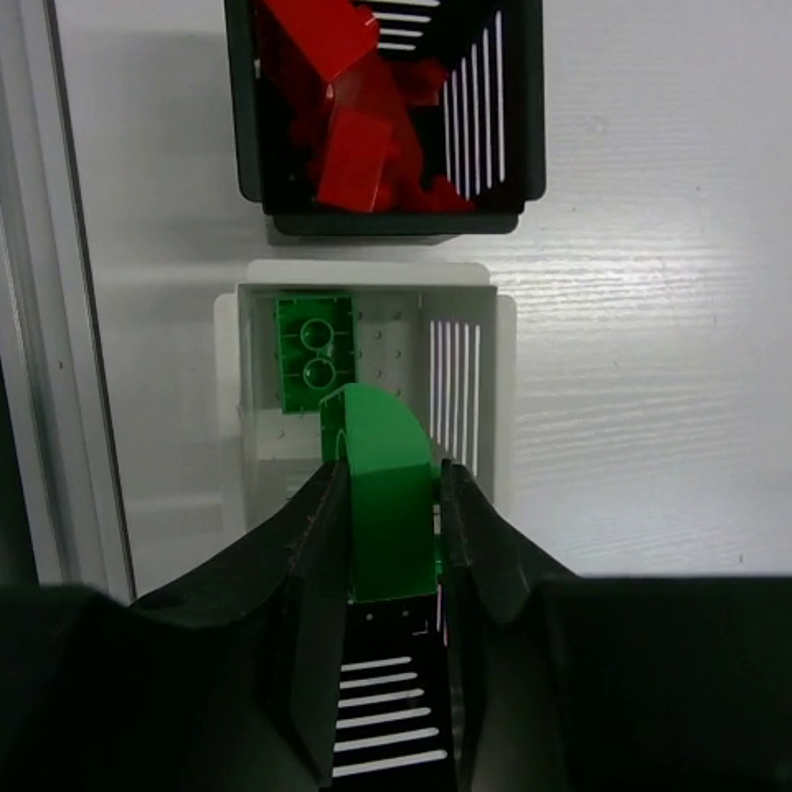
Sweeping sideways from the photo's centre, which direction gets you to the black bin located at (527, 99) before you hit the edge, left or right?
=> Right.
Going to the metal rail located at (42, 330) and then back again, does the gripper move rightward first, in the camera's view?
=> No.
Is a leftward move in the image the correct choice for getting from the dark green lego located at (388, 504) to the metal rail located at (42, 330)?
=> Yes.
